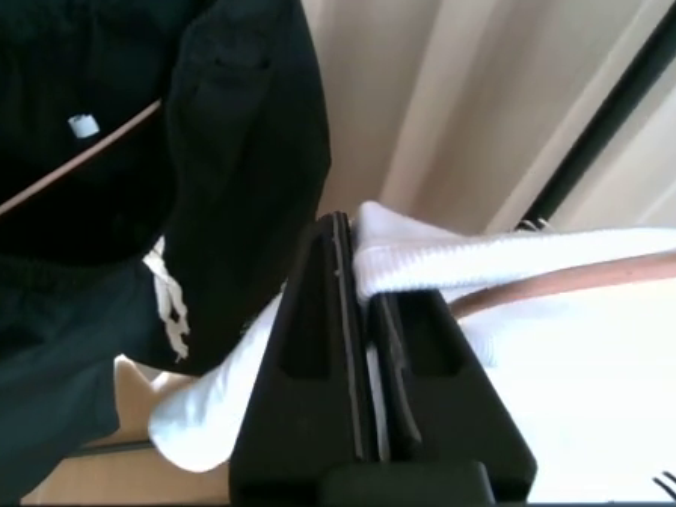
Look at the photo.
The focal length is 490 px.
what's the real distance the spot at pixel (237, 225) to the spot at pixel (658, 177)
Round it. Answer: It's about 70 centimeters.
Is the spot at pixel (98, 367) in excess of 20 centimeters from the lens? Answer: yes
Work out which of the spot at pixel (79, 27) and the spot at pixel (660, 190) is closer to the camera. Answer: It's the spot at pixel (79, 27).
